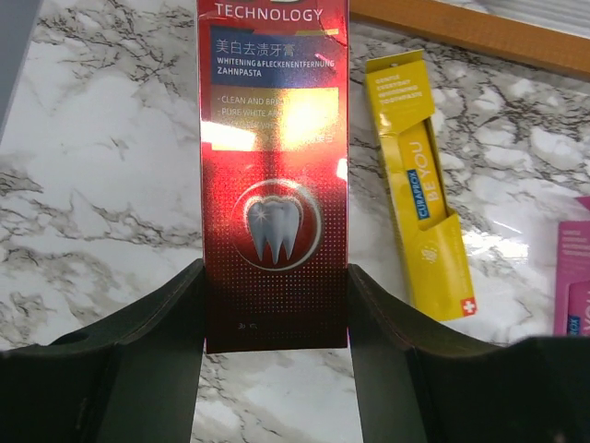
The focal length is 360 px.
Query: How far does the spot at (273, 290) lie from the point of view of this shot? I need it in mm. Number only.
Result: 131
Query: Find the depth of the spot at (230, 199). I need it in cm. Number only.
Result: 12.8
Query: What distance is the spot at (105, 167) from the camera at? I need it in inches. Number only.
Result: 10.2
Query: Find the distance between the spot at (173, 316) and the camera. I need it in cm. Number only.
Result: 9.3
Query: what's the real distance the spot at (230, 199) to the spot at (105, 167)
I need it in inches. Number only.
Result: 7.0
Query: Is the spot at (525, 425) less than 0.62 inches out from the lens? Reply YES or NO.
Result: NO.
